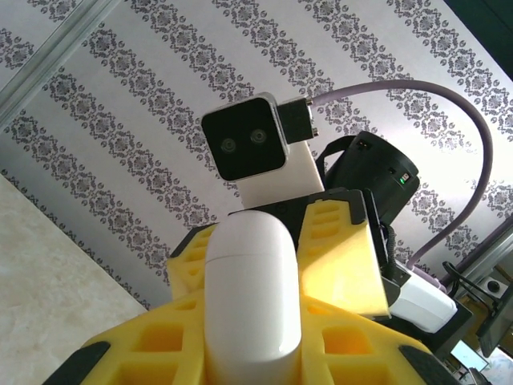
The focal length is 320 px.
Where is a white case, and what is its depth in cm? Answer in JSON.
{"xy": [252, 289], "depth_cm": 6.3}
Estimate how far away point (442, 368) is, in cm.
5.5
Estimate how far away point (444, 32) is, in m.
0.69
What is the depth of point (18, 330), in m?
0.42
